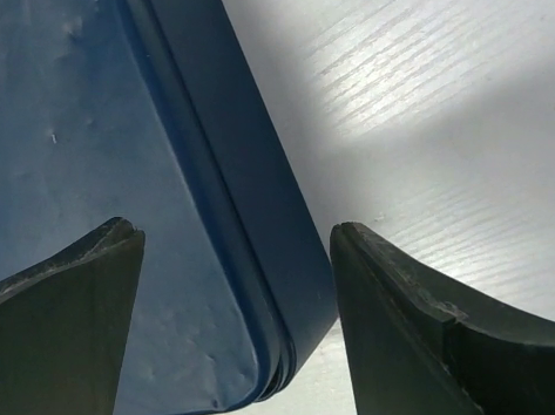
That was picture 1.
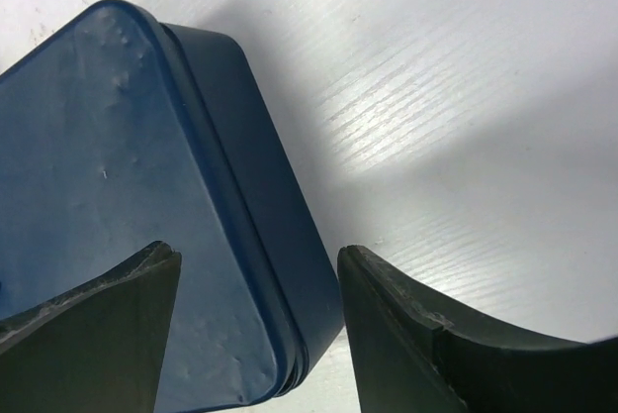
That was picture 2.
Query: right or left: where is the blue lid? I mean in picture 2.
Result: left
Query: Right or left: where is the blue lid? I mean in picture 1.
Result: left
